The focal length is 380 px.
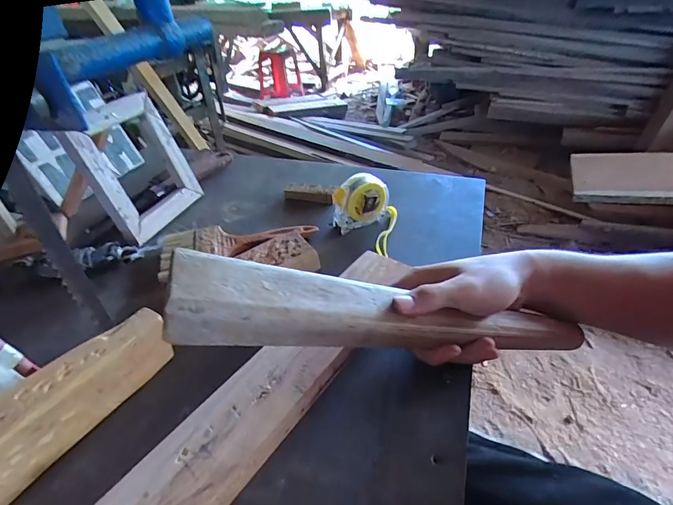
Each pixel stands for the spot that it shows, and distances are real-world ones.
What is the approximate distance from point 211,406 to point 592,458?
1.062 metres

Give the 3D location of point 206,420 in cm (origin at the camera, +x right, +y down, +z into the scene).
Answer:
(-9.4, 12.1, 27.7)

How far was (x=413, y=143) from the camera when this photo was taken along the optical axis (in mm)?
2331

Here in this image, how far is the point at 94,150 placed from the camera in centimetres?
44.2

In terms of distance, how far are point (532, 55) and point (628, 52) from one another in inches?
14.70

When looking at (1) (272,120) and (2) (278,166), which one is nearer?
(2) (278,166)

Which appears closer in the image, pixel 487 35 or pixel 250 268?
pixel 250 268

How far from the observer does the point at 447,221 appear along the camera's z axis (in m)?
0.515

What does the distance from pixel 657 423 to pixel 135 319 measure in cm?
129.5

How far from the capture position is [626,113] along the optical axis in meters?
1.803

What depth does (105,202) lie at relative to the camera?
45.8 cm

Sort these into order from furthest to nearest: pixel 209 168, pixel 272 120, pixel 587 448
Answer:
pixel 272 120, pixel 587 448, pixel 209 168

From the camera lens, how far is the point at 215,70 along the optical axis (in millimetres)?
2030

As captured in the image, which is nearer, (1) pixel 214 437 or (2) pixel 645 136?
(1) pixel 214 437

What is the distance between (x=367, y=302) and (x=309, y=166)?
16.90 inches

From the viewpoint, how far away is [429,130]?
7.746 feet

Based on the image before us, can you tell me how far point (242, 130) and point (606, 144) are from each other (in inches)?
76.65

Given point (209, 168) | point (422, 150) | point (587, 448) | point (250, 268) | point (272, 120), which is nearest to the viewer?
point (250, 268)

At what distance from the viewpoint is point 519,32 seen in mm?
1562

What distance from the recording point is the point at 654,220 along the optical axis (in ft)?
4.805

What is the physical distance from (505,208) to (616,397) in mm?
977

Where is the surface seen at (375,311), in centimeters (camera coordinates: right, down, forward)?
(2.7, 4.2, 27.3)

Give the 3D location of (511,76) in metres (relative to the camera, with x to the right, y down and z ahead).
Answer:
(0.824, -0.831, 1.814)
